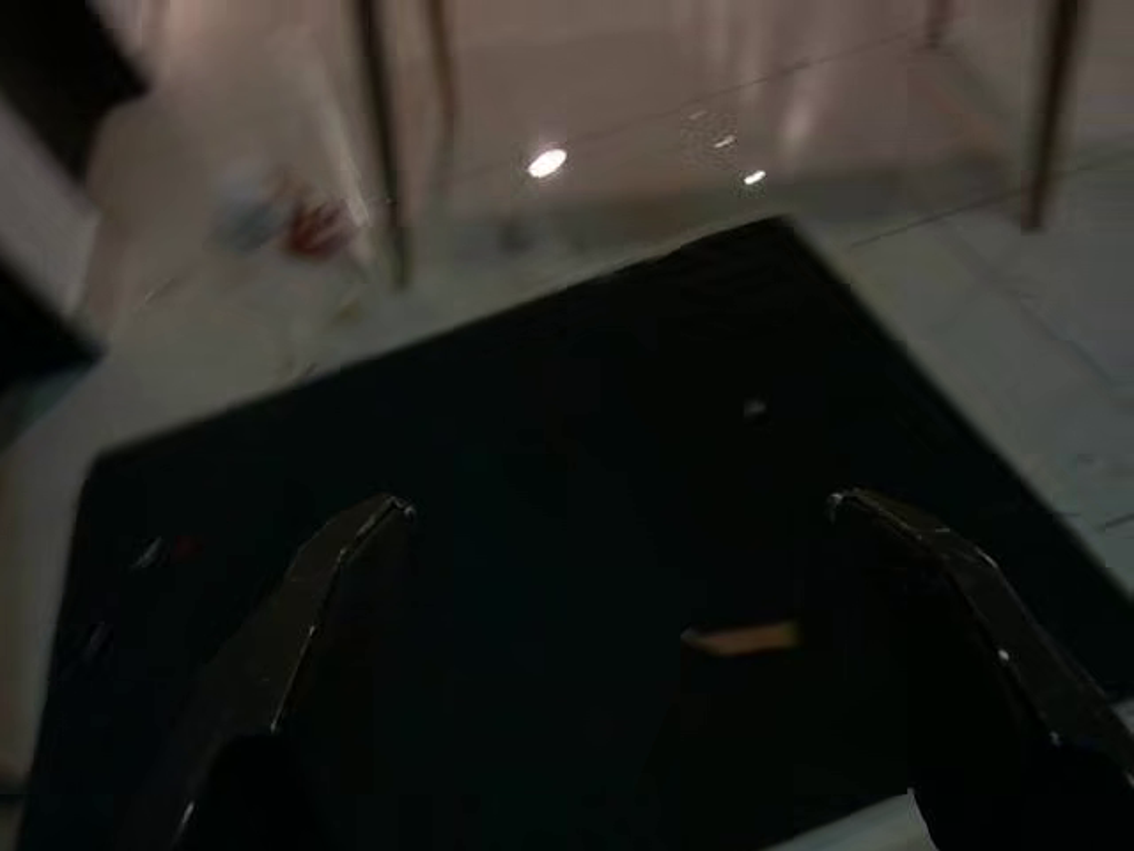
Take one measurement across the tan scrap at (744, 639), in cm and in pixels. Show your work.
True size ≈ 12.6 cm
Edges: (688, 645), (800, 635)
Apparent size = √((800 − 688)² + (645 − 635)²) = 112 px
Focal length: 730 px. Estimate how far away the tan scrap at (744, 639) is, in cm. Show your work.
Depth = focal length × true size / apparent size = 730 × 12.6 / 112 = 82.1 cm
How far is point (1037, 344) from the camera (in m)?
1.008
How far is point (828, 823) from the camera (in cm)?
72.0
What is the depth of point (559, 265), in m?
1.247
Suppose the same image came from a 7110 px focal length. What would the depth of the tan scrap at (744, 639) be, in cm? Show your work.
Depth = focal length × true size / apparent size = 7110 × 12.6 / 112 = 799.9 cm
